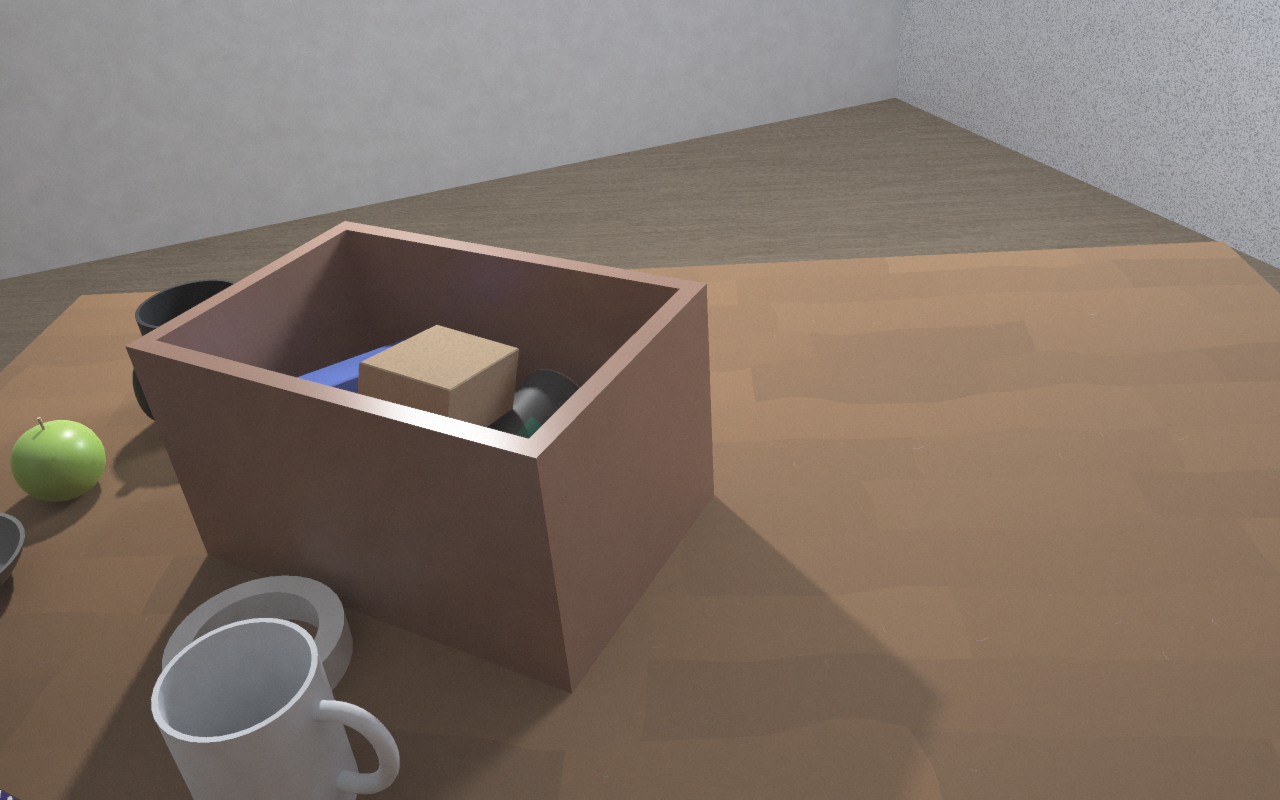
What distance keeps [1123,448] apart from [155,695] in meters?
0.65

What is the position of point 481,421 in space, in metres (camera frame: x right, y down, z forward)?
(-0.097, 0.013, 0.629)

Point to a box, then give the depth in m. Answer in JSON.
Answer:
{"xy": [445, 375], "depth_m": 0.596}

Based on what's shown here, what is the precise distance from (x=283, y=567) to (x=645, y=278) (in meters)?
0.31

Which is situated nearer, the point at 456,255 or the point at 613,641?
the point at 613,641

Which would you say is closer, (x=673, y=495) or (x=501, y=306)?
(x=673, y=495)

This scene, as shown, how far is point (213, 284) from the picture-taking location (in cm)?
87.0

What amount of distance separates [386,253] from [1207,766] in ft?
1.99

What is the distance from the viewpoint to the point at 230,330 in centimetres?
68.1

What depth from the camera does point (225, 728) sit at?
54.8 cm

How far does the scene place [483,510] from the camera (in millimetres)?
543

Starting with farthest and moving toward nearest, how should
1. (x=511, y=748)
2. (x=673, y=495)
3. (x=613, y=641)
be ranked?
(x=673, y=495), (x=613, y=641), (x=511, y=748)

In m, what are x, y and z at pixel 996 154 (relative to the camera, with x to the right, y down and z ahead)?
(1.317, -0.907, 3.779)

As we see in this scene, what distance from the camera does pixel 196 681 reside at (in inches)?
20.57

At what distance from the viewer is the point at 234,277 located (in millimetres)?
3324

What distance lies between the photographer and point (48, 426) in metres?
0.77

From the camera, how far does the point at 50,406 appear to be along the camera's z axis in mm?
905

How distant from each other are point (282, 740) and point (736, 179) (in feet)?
11.30
